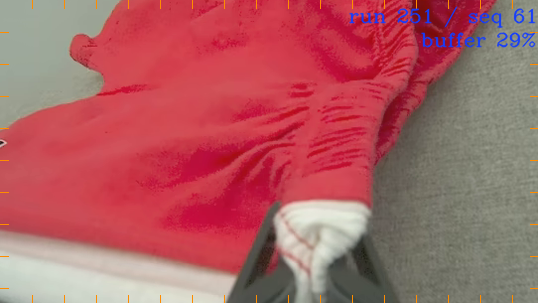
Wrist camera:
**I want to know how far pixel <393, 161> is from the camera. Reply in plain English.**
18.7 cm from the camera.

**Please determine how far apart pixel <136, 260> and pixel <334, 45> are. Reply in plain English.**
My estimate is 11.6 cm.

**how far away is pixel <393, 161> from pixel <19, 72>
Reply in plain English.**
87.8 cm

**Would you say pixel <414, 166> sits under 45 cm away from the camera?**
Yes.

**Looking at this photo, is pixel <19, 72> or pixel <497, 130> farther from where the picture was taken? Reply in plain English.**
Probably pixel <19, 72>.

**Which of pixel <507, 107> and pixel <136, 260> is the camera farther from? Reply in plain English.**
Pixel <507, 107> is the farther one.

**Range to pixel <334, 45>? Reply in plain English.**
Depth: 20.4 cm.

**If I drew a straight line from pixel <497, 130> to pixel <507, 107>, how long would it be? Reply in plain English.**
1.2 cm

